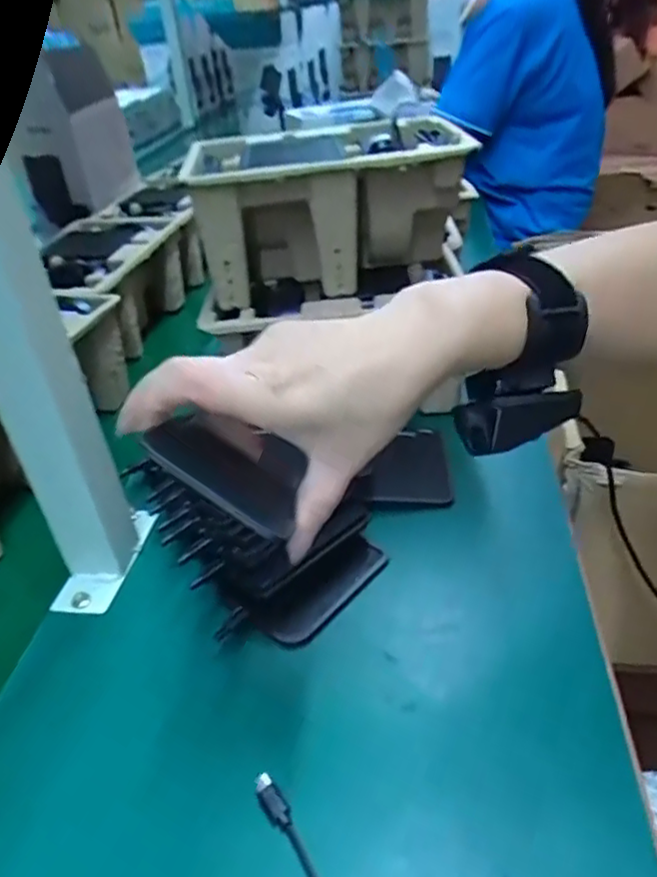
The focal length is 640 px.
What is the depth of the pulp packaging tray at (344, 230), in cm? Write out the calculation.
Edges: (188, 190), (477, 143)
True size ≈ 25.5 cm
Size in the image = sqrt((477 - 188)^2 + (190 - 143)^2) = 293 px
Depth = focal length * true size / size in the image = 640 * 25.5 / 293 = 55.7 cm
